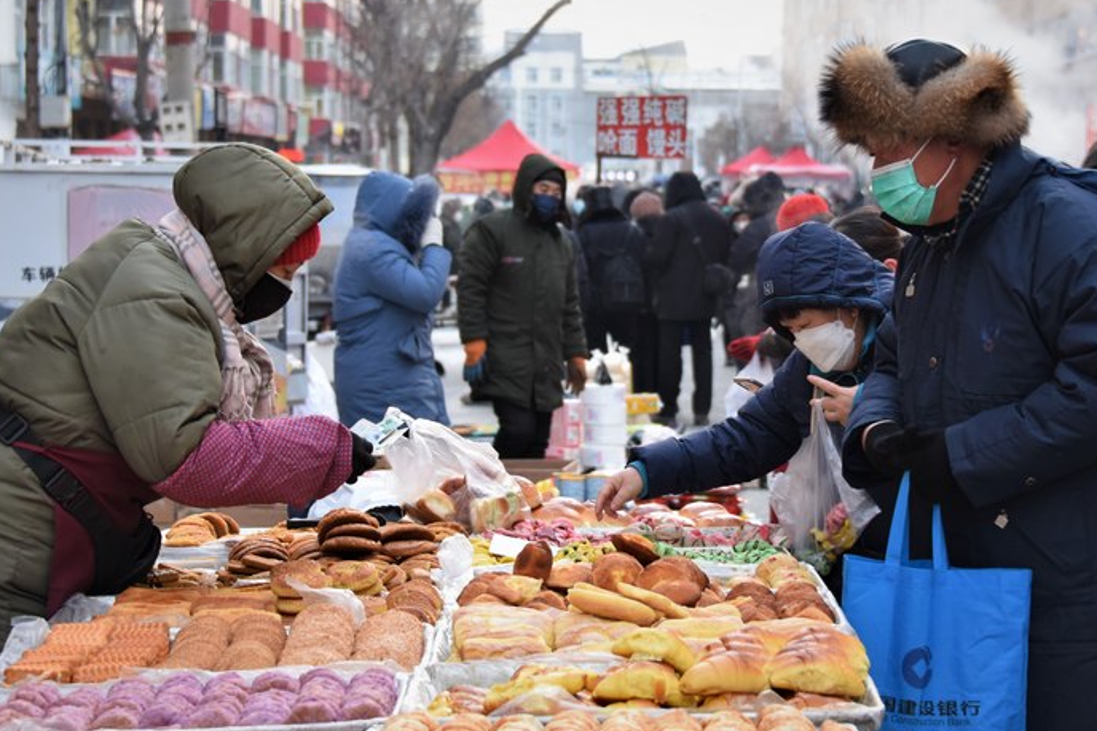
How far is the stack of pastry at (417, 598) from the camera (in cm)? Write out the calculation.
Edge pixels: (389, 590), (441, 611)
Physical size ≈ 14.0 cm
Size in pixels = √((441 - 389)² + (611 - 590)²) = 56 px
Focal length ≈ 1890 px
Depth = focal length × physical size / size in pixels = 1890 × 14.0 / 56 = 472.5 cm
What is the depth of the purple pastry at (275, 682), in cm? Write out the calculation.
Edge pixels: (251, 684), (299, 684)
Physical size ≈ 9.8 cm
Size in pixels = 299 - 251 = 48 px
Depth = focal length × physical size / size in pixels = 1890 × 9.8 / 48 = 385.9 cm
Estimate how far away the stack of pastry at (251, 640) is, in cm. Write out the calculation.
Edge pixels: (216, 667), (280, 616)
Physical size ≈ 18.3 cm
Size in pixels = √((280 - 216)² + (667 - 616)²) = 82 px
Depth = focal length × physical size / size in pixels = 1890 × 18.3 / 82 = 421.8 cm
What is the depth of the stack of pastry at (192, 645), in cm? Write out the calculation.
Edge pixels: (170, 644), (227, 644)
Physical size ≈ 12.5 cm
Size in pixels = 227 - 170 = 57 px
Depth = focal length × physical size / size in pixels = 1890 × 12.5 / 57 = 414.5 cm
